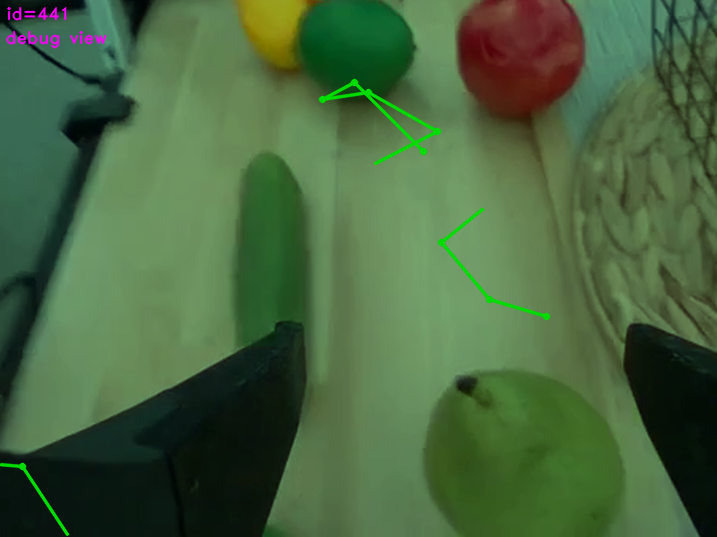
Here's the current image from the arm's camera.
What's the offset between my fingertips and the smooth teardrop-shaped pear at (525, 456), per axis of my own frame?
Right: 2.3 centimeters, down: 6.8 centimeters and forward: 4.1 centimeters
